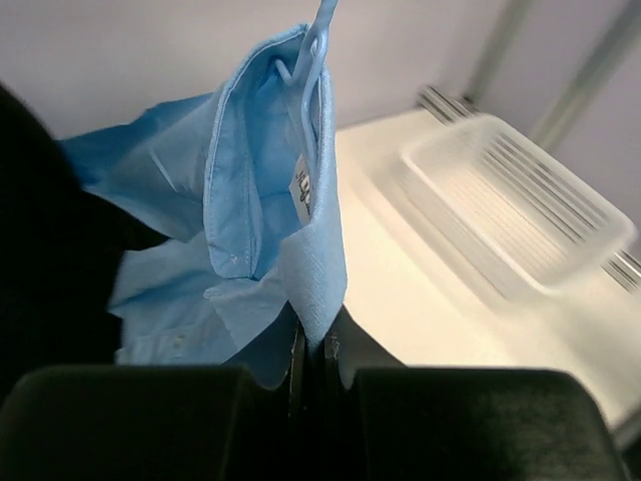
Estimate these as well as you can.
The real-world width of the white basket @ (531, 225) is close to 34.0 centimeters.
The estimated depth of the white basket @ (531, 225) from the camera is 75.1 centimeters.
